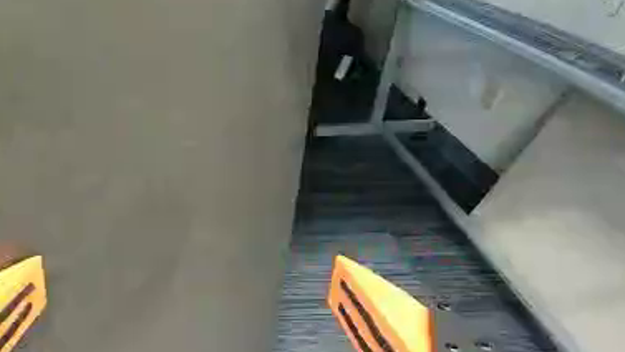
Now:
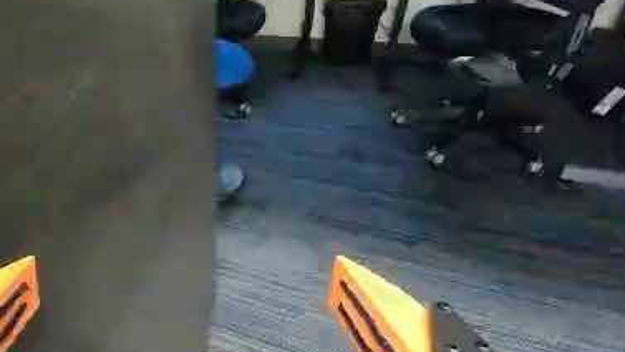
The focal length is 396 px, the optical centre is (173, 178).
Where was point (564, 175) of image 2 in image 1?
[318, 133]
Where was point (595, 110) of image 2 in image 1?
[335, 76]
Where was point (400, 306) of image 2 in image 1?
on the gripper
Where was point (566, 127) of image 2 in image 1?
[318, 93]
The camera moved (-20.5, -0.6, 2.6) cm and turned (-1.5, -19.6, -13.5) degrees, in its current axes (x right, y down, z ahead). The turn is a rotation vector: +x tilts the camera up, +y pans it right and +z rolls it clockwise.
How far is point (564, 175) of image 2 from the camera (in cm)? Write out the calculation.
In image 1: (318, 133)
Lens distortion: too large to triangulate
Depth by eye ≈ 151.7 cm
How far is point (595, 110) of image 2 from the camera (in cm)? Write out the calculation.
In image 1: (335, 76)
Lens distortion: too large to triangulate
Depth by eye ≈ 188.6 cm
